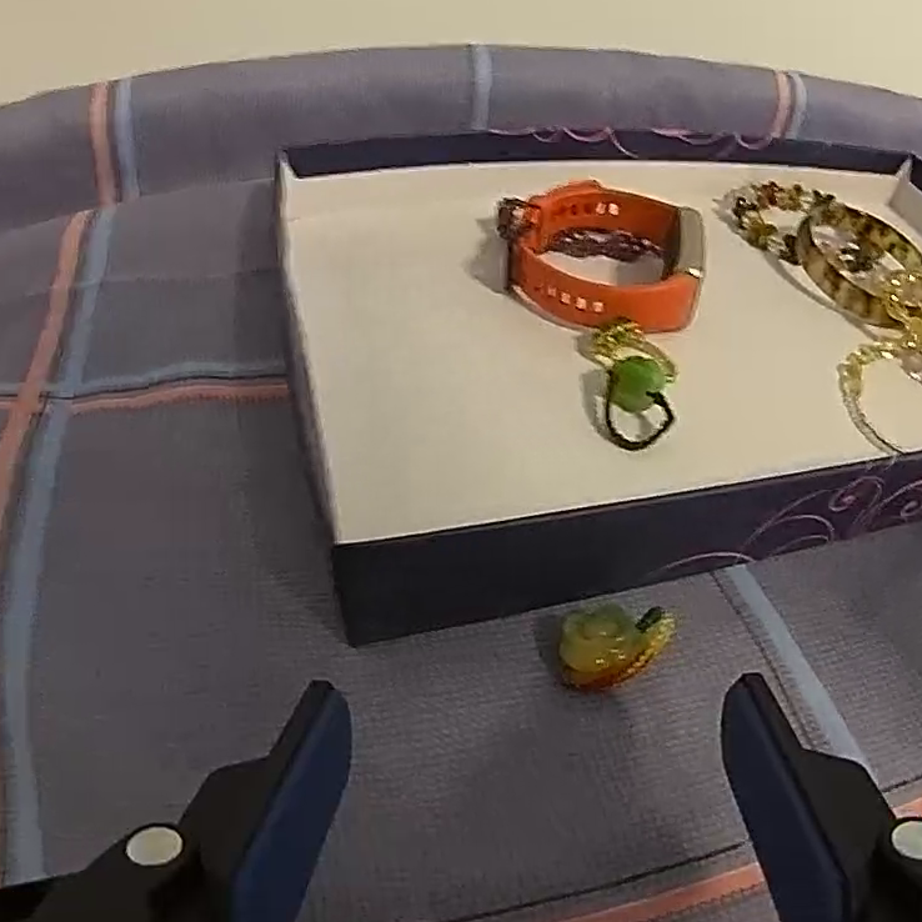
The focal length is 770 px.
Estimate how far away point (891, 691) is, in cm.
15.5
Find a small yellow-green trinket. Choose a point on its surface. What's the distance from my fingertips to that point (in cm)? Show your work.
Where the fingertips would meet: pixel (530, 697), depth: about 13.1 cm
Small yellow-green trinket: pixel (611, 647), depth: about 14.8 cm
Forward = object depth - fingertip depth = 14.8 - 13.1 = 1.7 cm
Right of the fingertips: about 1.6 cm
Down from the fingertips: about -0.5 cm
Straight-line distance = sqrt(forward^2 + right^2 + down^2) = sqrt(1.7^2 + 1.6^2 + (-0.5)^2) = 2.4 cm
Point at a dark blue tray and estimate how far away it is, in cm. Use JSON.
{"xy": [692, 547], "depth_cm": 16.1}
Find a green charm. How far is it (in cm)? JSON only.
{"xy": [636, 391], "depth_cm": 20.2}
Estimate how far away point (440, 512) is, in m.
0.174
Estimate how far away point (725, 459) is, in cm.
19.8
